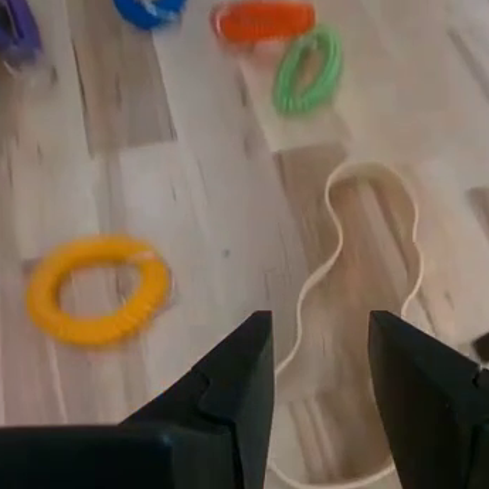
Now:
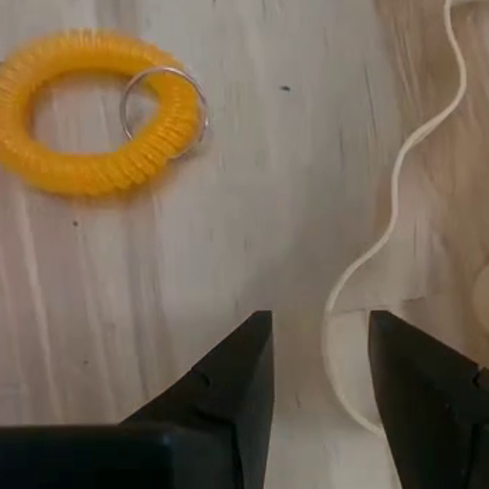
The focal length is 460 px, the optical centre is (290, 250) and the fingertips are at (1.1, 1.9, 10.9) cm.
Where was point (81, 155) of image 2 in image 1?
[91, 318]
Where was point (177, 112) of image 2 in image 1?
[153, 280]
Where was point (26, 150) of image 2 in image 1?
[55, 318]
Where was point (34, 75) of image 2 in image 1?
[59, 266]
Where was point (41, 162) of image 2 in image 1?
[66, 325]
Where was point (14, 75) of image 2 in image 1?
[46, 267]
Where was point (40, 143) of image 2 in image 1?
[63, 311]
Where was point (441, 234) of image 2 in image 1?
[341, 341]
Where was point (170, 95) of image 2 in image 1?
[148, 269]
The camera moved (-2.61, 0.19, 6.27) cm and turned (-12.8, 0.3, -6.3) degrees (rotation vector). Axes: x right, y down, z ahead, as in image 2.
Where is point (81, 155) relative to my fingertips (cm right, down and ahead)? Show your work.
In image 1: (91, 318)
Lens distortion: small
With the camera's turn undone = (91, 318) rotated by (12.8, -0.3, 6.3) degrees = (88, 193)
Parallax in y = 193 - 155 = 38 px
Pixels from centre = 193 - 250 = -57 px
Depth = (focal length · move down - pixels from centre · move ahead) / parallax = (460 · 0.19 - (-57) · 6.27) / 38 = (87.4 - (-357.39)) / 38 = 444.79 / 38 = 11.7 cm
Right of the camera = (x - centre x) · depth / focal length = (81 - 290) · 11.7 / 460 = -5.3 cm
Down from the camera = (y - centre y) · depth / focal length = (155 - 250) · 11.7 / 460 = -2.4 cm
Offset = (right, down, depth) - fingertips = (-5.3, -2.4, 11.7) - (1.1, 1.9, 10.9) = (-6.4, -4.3, 0.8) cm
Between the fingers? no
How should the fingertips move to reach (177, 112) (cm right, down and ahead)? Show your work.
In image 1: (153, 280)
Lens distortion: small
With the camera's turn undone = (153, 280) rotated by (12.8, -0.3, 6.3) degrees = (152, 161)
Parallax in y = 161 - 112 = 49 px
Pixels from centre = 161 - 250 = -89 px
Depth = (focal length · move down - pixels from centre · move ahead) / parallax = (460 · 0.19 - (-89) · 6.27) / 49 = (87.4 - (-558.03)) / 49 = 645.43 / 49 = 13.2 cm
Right of the camera = (x - centre x) · depth / focal length = (177 - 290) · 13.2 / 460 = -3.2 cm
Down from the camera = (y - centre y) · depth / focal length = (112 - 250) · 13.2 / 460 = -4.0 cm
Offset = (right, down, depth) - fingertips = (-3.2, -4.0, 13.2) - (1.1, 1.9, 10.9) = (-4.3, -5.9, 2.3) cm
Between the fingers? no
